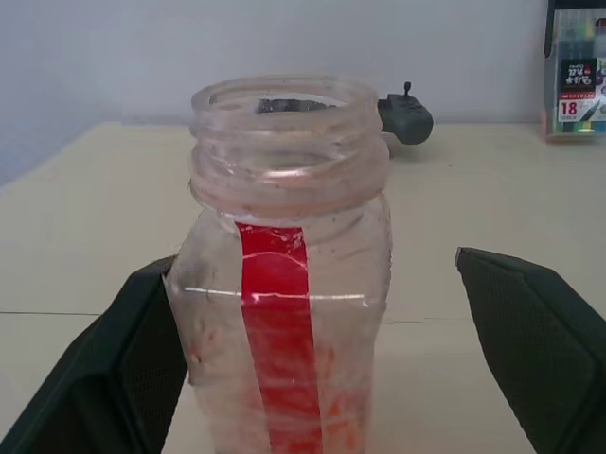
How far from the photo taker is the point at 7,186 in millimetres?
411

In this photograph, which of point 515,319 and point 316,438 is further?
point 316,438

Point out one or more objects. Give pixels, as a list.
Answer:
- bottle (289, 275)

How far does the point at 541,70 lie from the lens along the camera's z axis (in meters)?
0.505

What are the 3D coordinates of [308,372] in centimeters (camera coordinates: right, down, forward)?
(0.1, 3.2, 8.3)

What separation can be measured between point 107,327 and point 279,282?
0.032 m

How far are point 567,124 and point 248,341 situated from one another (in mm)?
524

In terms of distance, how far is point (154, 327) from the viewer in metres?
0.069

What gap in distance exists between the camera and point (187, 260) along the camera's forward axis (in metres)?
0.080

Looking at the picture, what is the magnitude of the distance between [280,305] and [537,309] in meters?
0.048

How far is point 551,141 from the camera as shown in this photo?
0.475 m

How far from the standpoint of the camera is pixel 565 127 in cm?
45.3

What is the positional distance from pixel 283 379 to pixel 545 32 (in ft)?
1.867

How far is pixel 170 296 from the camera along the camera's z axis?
76 millimetres

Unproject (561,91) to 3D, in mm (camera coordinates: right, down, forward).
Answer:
(312, -166, 450)

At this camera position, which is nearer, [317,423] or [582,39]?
[317,423]

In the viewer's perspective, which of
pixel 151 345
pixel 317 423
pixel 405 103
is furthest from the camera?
pixel 405 103

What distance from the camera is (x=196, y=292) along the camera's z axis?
0.075 meters
